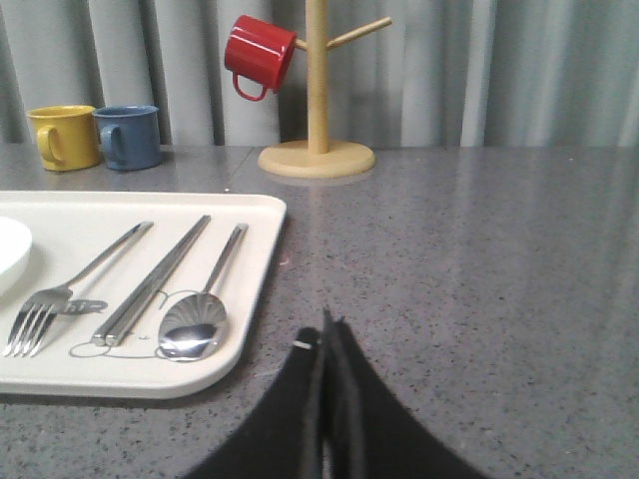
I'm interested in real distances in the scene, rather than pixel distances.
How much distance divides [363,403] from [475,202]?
0.437 m

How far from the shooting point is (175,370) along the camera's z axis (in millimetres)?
254

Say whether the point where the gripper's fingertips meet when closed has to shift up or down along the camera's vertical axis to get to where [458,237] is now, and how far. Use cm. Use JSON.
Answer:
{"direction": "up", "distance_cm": 2.4}

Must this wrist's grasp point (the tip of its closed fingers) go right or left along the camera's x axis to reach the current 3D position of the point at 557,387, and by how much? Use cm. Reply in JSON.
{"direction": "right", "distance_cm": 11.5}

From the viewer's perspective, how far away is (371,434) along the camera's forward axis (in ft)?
0.232

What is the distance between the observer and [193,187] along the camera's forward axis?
0.540 m

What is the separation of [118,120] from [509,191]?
0.440 metres

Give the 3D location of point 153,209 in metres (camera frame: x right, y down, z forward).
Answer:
(-0.155, -0.018, 0.469)

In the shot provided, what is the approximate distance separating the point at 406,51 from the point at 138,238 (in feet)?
1.437

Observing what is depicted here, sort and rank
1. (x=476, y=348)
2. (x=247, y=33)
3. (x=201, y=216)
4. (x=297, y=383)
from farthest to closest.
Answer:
(x=247, y=33), (x=201, y=216), (x=476, y=348), (x=297, y=383)

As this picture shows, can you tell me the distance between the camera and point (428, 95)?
2.207ft

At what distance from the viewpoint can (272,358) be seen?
264 millimetres

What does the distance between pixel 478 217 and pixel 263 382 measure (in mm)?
282

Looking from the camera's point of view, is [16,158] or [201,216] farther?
[16,158]

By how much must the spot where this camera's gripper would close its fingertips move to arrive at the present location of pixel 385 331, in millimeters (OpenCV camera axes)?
(37, 28, 169)

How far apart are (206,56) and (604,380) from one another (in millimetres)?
620

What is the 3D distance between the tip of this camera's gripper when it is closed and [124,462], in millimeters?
136

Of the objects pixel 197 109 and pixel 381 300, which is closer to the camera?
pixel 381 300

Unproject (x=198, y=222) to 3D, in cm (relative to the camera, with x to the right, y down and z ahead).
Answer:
(-10.4, -0.5, 43.3)

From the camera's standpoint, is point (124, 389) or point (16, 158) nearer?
point (124, 389)

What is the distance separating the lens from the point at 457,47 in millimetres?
658

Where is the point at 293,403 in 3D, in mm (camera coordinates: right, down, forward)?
(-4, 29, 80)

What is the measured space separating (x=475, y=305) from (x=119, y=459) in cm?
21.5

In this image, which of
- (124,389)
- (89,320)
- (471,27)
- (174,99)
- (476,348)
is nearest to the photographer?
(124,389)

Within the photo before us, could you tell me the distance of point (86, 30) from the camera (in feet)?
2.248

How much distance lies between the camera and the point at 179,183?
1.822 feet

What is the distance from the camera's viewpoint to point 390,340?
0.912 ft
